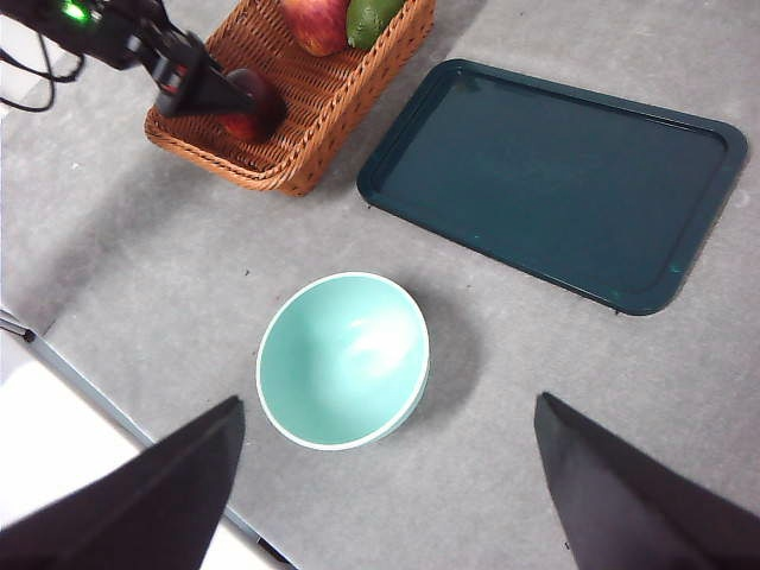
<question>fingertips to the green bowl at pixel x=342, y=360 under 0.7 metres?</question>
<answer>yes</answer>
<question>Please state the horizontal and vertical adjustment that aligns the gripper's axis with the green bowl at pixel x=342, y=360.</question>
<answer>left by 0.036 metres, down by 0.129 metres</answer>
